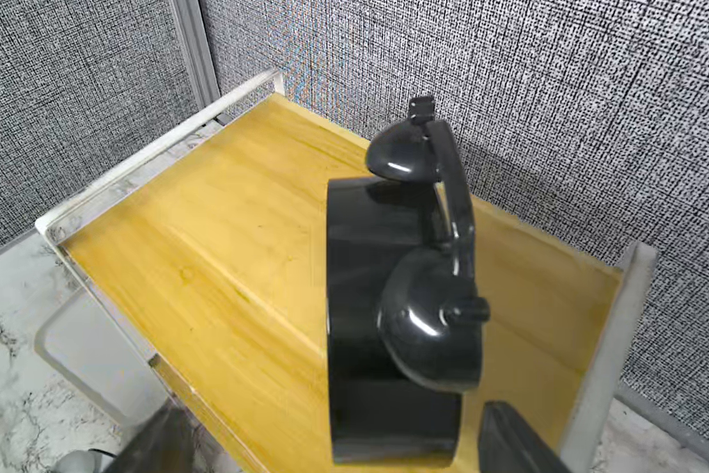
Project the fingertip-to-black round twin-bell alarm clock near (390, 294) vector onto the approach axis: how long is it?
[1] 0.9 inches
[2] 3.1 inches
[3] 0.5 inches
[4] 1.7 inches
[4]
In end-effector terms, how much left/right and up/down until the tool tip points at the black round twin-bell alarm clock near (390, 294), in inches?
0.7 inches right, 0.1 inches up
